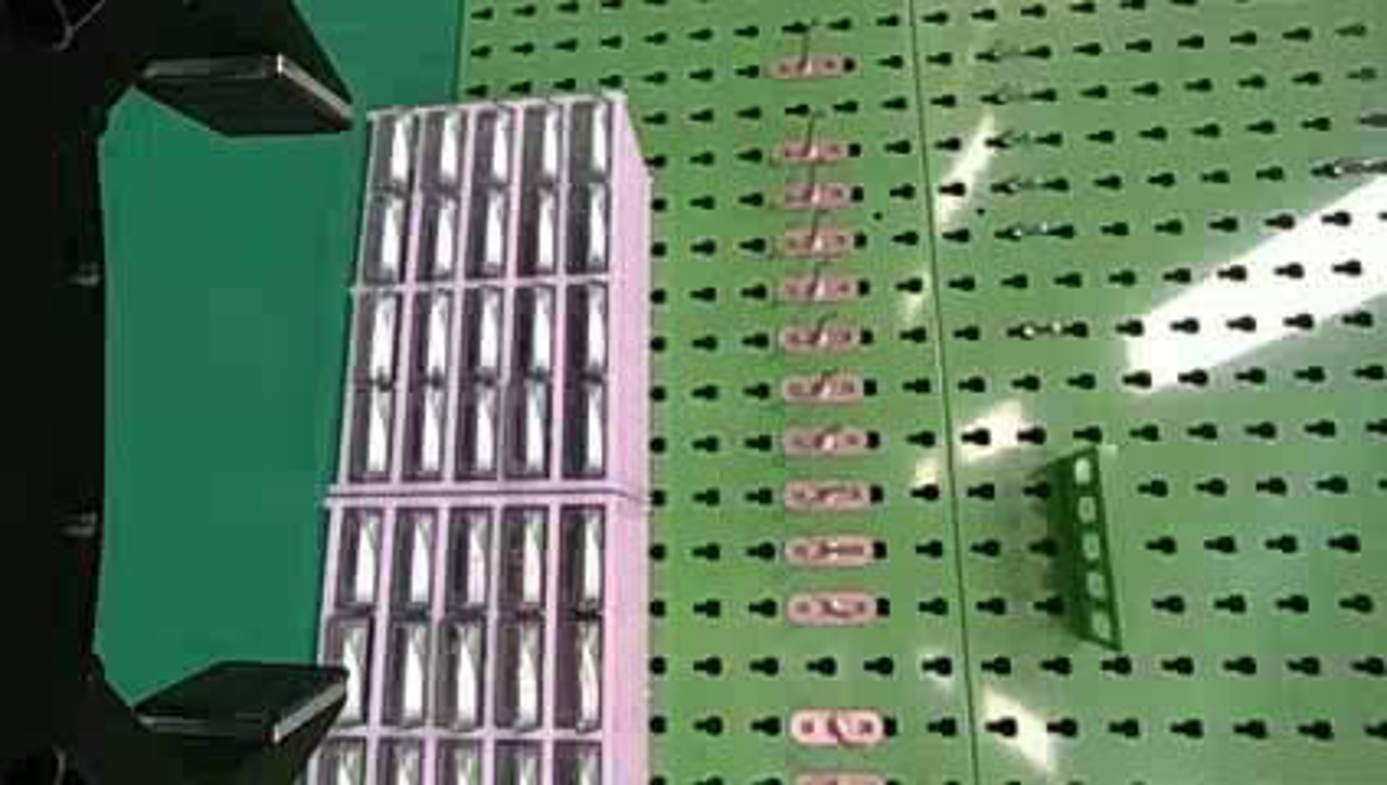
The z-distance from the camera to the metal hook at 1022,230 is 26.9 inches.
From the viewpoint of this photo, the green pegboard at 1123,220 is 26.5 inches away.
